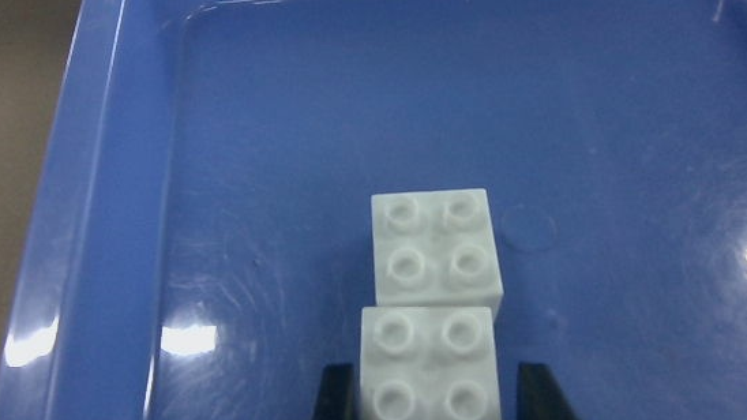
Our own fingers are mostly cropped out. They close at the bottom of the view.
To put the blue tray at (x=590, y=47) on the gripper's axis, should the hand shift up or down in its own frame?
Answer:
up
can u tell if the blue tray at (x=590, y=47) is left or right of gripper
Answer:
right
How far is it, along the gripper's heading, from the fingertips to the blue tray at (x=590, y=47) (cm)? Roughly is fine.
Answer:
9
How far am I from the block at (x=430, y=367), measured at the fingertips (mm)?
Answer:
20
